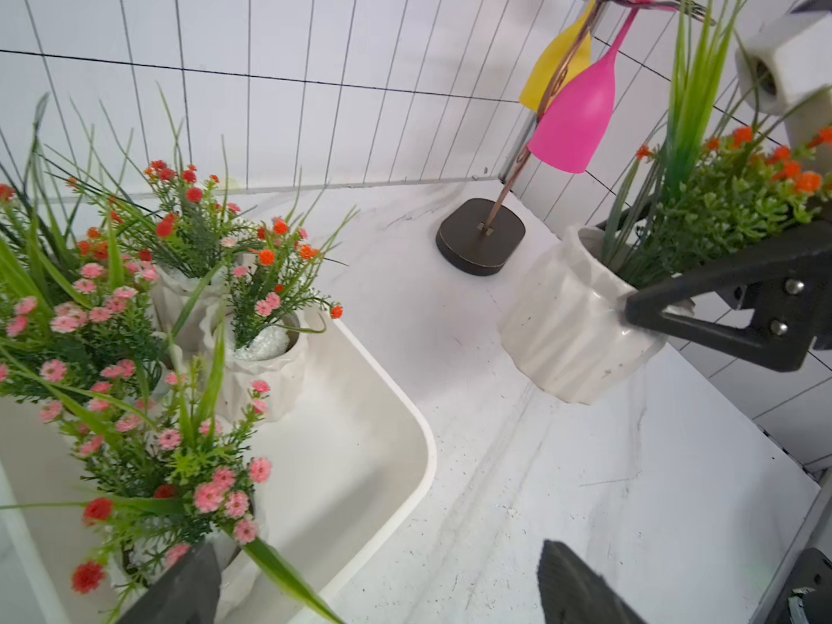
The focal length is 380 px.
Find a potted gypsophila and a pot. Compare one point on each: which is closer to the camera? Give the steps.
Potted gypsophila: at (724, 192), depth ~ 19.0 cm
Pot: at (569, 339), depth ~ 23.5 cm
Compare the depths: 19.0 < 23.5
Closer: potted gypsophila
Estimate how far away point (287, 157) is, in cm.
59.3
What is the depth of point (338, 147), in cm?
62.4
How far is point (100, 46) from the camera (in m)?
0.400
